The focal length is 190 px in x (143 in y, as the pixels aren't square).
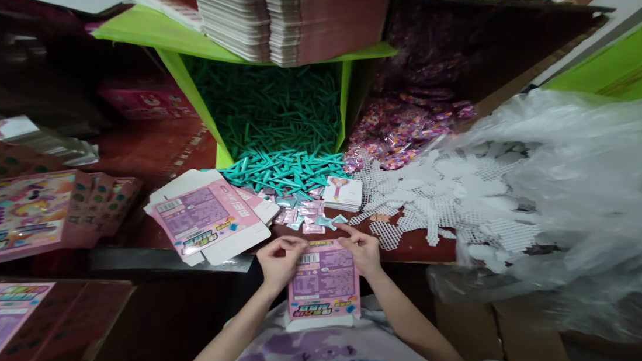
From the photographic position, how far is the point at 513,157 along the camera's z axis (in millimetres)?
524

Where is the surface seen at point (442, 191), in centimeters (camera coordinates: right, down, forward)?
(31.9, 3.8, 47.9)

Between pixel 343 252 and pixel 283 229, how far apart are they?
7.23 inches

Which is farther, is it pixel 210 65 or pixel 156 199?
pixel 210 65

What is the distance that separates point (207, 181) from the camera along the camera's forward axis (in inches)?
18.66

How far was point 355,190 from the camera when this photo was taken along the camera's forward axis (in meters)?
0.476

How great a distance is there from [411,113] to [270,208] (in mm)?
585

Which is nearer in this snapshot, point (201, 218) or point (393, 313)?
point (393, 313)

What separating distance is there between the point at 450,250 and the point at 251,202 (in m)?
0.528

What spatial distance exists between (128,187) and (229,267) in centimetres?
79.4

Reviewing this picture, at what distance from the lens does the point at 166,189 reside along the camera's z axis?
460 mm

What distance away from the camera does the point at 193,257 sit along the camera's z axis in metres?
0.368

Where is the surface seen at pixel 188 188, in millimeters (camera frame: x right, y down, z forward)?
(-323, 26, 462)

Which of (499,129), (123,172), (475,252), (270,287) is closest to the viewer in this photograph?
(270,287)

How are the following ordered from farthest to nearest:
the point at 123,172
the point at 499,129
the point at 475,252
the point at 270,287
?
the point at 123,172 > the point at 475,252 > the point at 499,129 > the point at 270,287

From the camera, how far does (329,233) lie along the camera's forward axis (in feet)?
1.483

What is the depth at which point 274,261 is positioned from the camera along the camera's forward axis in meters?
0.297

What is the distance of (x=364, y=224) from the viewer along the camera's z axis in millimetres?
473

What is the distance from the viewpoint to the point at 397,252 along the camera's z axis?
0.443 metres

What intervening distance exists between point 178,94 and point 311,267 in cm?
74.9

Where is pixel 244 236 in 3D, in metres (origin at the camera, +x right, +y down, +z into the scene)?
(-0.165, 0.161, 0.400)

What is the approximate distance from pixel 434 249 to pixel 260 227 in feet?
1.426

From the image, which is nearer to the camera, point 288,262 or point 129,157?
point 288,262
